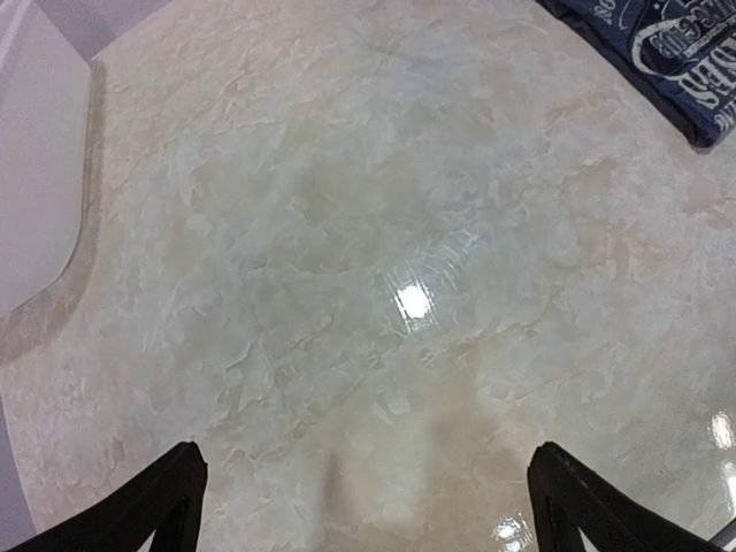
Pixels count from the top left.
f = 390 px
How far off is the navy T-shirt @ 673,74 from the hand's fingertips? 333 mm
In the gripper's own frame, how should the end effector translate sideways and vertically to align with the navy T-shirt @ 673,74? 236 mm right, 136 mm up
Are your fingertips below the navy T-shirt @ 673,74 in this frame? yes
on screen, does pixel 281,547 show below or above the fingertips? below
